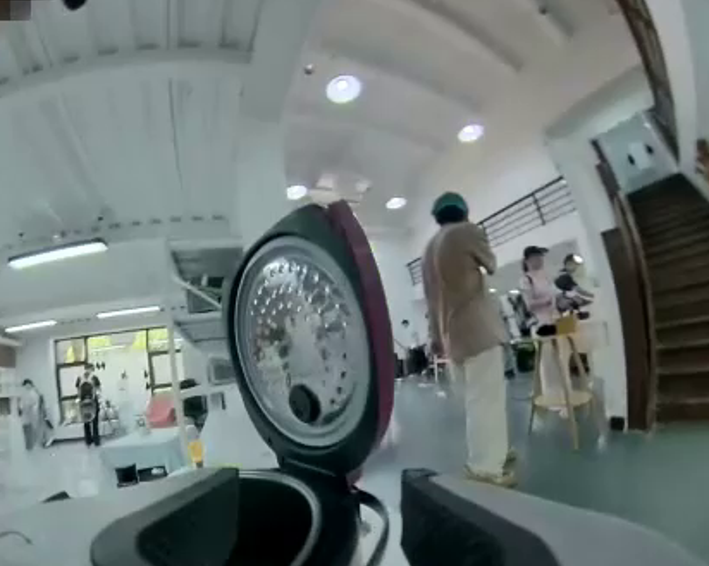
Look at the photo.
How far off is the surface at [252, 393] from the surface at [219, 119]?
roughly 7.1 feet
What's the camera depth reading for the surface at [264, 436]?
roughly 1.0 feet
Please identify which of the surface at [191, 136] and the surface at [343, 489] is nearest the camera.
the surface at [343, 489]
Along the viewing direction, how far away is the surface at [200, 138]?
roughly 5.9 feet
